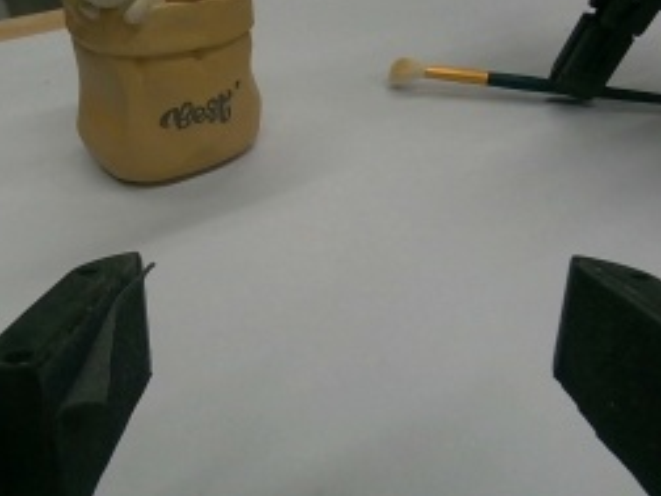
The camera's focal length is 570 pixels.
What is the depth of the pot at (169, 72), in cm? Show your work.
True span: about 7.1 cm
Edge pixels: (80, 68), (250, 58)
Span in pixels = sqrt((250 - 80)^2 + (68 - 58)^2) = 170 px
Distance from the camera = focal length * true span / span in pixels = 570 * 7.1 / 170 = 23.8 cm
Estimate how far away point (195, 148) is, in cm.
25.3
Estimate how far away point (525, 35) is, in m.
0.396
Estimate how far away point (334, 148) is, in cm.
28.7
